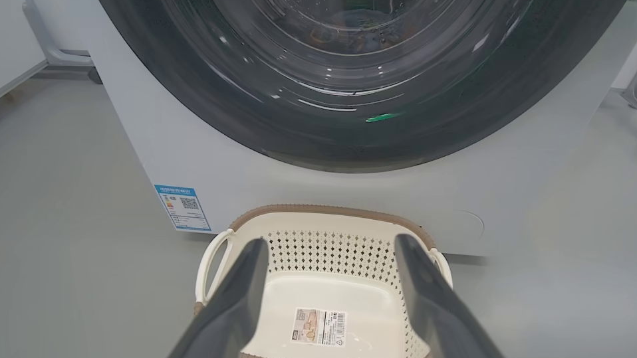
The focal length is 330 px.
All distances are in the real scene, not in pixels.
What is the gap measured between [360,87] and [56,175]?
752 mm

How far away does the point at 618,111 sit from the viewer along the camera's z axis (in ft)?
3.379

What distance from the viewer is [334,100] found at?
1.265 feet

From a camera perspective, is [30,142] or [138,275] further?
[30,142]

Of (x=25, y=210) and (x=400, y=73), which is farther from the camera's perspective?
(x=25, y=210)

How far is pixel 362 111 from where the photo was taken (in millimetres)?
377

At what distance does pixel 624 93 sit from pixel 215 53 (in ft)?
4.105

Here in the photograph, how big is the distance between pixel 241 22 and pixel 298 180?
217 mm

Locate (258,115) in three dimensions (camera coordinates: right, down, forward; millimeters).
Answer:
(-69, -73, 387)

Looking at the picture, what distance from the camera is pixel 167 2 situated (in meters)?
0.337

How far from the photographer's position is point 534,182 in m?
0.437

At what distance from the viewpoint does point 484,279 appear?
554 millimetres

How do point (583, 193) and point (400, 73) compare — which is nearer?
point (400, 73)

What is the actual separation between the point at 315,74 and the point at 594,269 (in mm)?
624

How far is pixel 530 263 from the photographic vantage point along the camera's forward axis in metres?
0.582

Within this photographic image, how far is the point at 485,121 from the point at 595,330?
43.3 centimetres

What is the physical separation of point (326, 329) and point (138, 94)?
424 millimetres

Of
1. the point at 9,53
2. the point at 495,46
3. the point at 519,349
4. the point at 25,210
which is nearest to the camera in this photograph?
the point at 495,46

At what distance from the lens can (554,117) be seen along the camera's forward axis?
14.74 inches

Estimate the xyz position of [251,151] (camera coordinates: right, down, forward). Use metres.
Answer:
(-0.092, -0.037, 0.461)

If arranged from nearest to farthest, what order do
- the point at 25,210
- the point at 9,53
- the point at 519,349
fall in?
the point at 519,349 < the point at 25,210 < the point at 9,53

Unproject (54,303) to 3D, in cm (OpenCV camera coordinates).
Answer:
(-43.6, 20.4, 51.4)

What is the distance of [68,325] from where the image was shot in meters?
0.488
